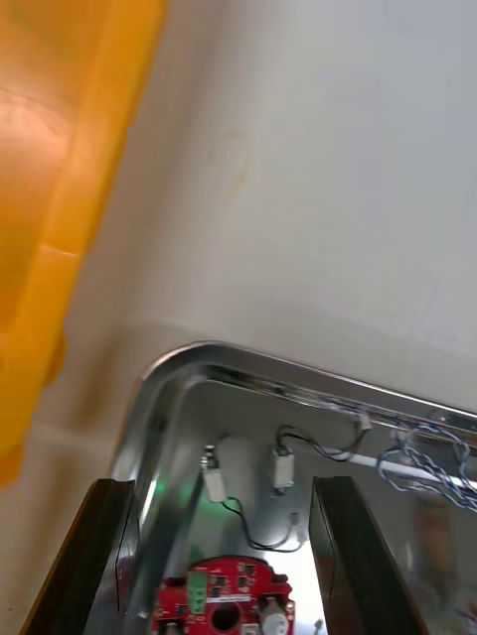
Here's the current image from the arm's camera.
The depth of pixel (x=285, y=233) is 22.2 cm.
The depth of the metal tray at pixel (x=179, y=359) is 19.2 cm.
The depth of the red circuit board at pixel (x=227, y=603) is 24.3 cm.
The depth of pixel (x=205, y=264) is 21.8 cm.
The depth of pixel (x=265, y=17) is 20.2 cm.
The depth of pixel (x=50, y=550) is 23.1 cm.
